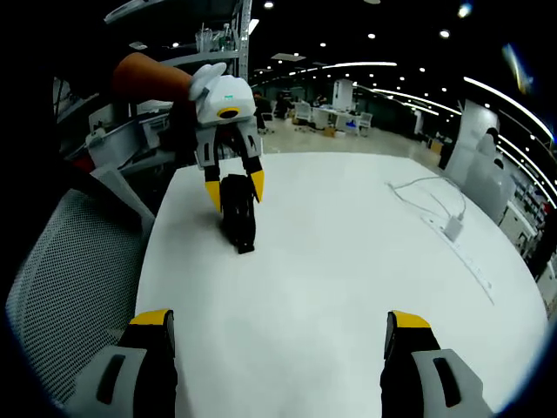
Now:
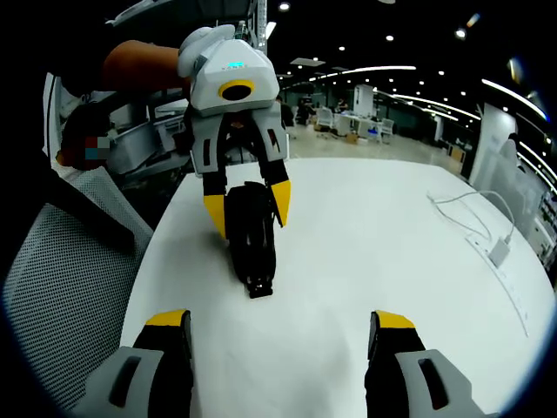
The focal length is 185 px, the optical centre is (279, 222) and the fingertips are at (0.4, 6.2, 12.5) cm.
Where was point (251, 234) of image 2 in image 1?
[239, 206]
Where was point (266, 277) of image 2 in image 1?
[249, 238]
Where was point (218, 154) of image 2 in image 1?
[214, 153]
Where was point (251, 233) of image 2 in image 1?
[238, 206]
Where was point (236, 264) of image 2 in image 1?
[226, 231]
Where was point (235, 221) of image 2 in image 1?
[228, 199]
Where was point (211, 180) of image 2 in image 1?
[209, 171]
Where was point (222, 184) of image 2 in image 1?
[217, 173]
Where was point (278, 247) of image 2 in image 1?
[257, 218]
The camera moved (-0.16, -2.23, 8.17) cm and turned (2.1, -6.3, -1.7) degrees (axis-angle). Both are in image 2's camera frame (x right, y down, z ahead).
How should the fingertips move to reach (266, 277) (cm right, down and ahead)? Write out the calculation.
Same point in image 1: (249, 238)
Lens distortion: small
With the camera's turn undone = (249, 238) rotated by (-2.1, 6.3, 1.7) degrees = (269, 244)
Disparity in y = 244 - 277 = -33 px
Pixels from centre = 244 - 222 = 22 px
Depth = (focal length * move down - pixels from centre * move ahead) / disparity = (185 * (-2.23) - 22 * 8.17) / (-33) = (-412.55 - 179.74) / (-33) = -592.29 / (-33) = 17.9 cm
Right of the camera ~ -1.4 cm
Down from the camera ~ 5.5 cm
From the fingertips = (right, down, depth) - fingertips = (-1.4, 5.5, 17.9) - (0.4, 6.2, 12.5) = (-1.8, -0.7, 5.4) cm
Between the fingers? no
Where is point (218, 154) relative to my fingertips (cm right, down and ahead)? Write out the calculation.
Same point in image 1: (214, 153)
Lens distortion: too large to triangulate
Depth by eye ~ 16.5 cm
Right of the camera ~ -6.0 cm
Down from the camera ~ -6.7 cm
From the fingertips = (right, down, depth) - fingertips = (-6.0, -6.7, 16.5) - (0.4, 6.2, 12.5) = (-6.4, -12.9, 4.0) cm
Between the fingers? no
